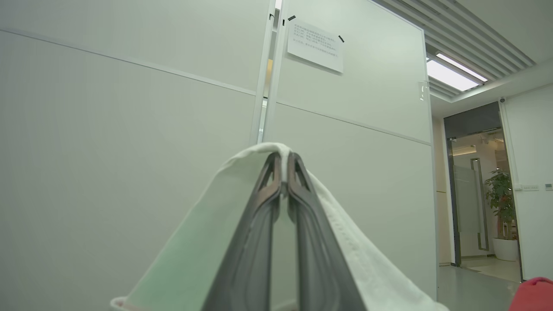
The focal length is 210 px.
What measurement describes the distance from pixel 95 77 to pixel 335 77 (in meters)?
0.915

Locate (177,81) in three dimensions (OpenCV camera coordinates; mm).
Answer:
(-340, -228, 720)

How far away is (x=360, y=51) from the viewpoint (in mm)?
1067

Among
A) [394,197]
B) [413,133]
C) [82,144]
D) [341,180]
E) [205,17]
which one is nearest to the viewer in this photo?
[82,144]

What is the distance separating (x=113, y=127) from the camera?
62.8 cm

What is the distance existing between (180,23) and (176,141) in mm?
429

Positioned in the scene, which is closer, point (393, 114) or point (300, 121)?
point (300, 121)

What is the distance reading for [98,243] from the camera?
0.572 meters

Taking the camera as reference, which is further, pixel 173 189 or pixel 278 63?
pixel 278 63

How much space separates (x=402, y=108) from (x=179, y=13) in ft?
3.719

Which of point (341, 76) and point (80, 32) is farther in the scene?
point (341, 76)

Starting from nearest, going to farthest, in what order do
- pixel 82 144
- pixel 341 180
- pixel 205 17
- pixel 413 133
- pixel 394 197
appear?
pixel 82 144, pixel 205 17, pixel 341 180, pixel 394 197, pixel 413 133

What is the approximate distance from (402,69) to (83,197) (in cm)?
152.1

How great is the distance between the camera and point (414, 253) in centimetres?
100.8

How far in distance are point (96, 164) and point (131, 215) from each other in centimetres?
18.2

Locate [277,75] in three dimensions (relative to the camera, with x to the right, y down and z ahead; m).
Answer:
(0.006, -0.299, 0.864)

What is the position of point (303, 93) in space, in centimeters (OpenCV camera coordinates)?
(11.7, -23.3, 89.9)

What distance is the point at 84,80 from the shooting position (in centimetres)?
61.4

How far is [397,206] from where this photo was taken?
39.74 inches

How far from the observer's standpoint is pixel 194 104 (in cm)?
73.0

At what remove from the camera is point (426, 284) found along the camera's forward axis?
98.8 cm

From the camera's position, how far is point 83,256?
55.4 centimetres

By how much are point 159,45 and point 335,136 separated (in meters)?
0.763
